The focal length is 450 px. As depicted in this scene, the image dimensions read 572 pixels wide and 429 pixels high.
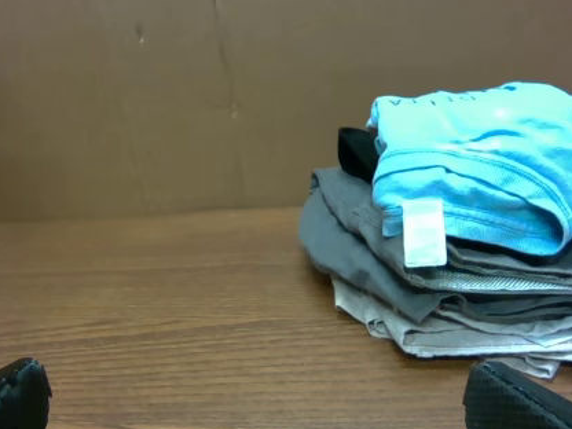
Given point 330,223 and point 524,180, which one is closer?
point 524,180

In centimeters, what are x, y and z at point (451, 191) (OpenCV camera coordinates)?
(11.7, -1.6, 32.4)

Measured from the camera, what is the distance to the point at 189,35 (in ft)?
1.79

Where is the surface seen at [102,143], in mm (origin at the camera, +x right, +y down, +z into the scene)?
(-258, -100, 611)

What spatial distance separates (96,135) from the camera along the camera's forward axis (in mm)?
605

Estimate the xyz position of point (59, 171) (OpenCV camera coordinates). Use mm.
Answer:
(-332, -64, 633)

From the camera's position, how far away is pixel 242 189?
0.64 metres

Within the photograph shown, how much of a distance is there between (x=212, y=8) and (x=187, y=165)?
0.21m

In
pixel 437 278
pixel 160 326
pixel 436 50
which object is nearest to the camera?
pixel 437 278

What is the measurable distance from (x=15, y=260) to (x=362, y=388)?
468 millimetres

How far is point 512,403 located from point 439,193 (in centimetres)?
25.8

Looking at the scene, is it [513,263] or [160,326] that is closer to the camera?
[513,263]

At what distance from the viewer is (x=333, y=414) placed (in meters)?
0.31

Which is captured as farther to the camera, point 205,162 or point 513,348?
point 205,162

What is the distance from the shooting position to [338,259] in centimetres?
39.0

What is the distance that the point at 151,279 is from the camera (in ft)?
1.60

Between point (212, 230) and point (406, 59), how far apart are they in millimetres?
324

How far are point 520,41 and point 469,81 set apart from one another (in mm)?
68

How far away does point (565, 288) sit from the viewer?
316mm

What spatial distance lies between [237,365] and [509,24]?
0.49 metres

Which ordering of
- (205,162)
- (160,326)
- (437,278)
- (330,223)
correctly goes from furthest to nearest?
(205,162), (330,223), (160,326), (437,278)

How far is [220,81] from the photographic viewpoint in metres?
0.57

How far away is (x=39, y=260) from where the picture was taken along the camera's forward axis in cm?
54.7
